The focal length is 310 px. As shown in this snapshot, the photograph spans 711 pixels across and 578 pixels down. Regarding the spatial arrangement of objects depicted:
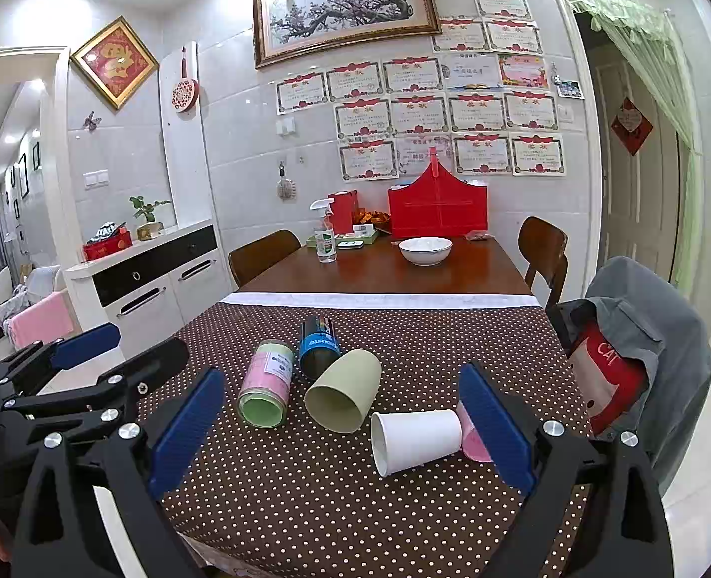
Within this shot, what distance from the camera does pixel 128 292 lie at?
1102 mm

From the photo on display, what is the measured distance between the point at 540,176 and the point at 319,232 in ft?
3.40

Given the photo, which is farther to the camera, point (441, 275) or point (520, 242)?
point (520, 242)

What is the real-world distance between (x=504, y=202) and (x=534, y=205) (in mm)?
156

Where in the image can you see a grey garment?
(639, 342)

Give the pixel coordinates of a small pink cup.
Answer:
(473, 437)

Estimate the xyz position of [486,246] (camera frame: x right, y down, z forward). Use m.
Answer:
(0.467, -0.150, 1.026)

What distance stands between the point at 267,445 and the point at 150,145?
1932 millimetres

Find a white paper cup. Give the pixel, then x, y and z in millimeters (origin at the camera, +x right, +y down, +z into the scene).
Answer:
[415, 439], at (60, 149, 275)

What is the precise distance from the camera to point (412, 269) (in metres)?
0.88

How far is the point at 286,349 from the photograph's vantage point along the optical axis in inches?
18.07

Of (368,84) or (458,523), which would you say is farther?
(368,84)

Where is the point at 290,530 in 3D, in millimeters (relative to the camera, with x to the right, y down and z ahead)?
(-60, 238, 229)

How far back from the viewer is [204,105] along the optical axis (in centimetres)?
141.7

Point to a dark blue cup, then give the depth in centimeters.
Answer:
(318, 344), 44.7 centimeters

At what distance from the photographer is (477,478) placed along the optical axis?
26.4cm

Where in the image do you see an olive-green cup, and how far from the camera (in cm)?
(342, 389), 33.5 cm

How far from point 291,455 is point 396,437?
0.14 meters

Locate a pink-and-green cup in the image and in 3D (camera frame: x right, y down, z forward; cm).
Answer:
(265, 384), at (-11.3, 12.2, 36.6)

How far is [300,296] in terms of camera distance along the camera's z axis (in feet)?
2.57

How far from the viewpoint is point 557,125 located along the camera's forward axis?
1.04 meters

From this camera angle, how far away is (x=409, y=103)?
1196mm

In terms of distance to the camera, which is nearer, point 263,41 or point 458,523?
point 458,523
